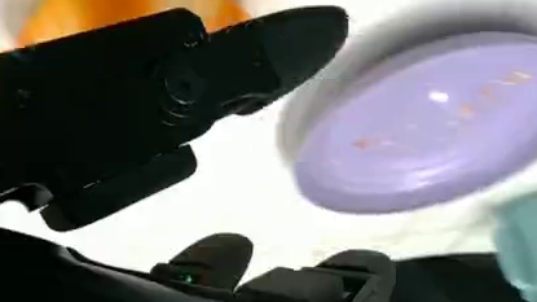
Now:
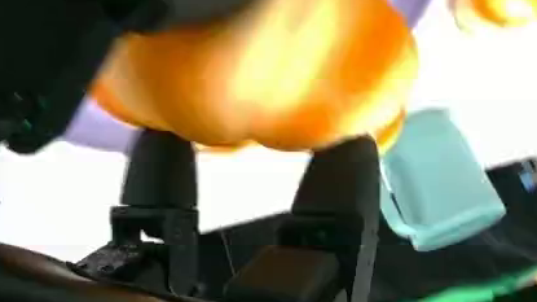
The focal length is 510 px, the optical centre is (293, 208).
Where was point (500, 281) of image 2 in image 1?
out of view
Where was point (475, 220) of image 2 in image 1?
out of view
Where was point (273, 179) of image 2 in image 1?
[413, 233]
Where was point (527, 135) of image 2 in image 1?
out of view
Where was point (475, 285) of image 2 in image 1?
out of view
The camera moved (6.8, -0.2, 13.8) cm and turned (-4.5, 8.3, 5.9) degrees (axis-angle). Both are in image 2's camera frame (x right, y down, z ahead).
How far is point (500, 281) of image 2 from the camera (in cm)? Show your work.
In image 1: out of view, so can't triangulate
Depth ≈ 97.1 cm
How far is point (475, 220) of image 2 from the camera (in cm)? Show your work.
In image 1: out of view, so can't triangulate
Depth ≈ 40.8 cm
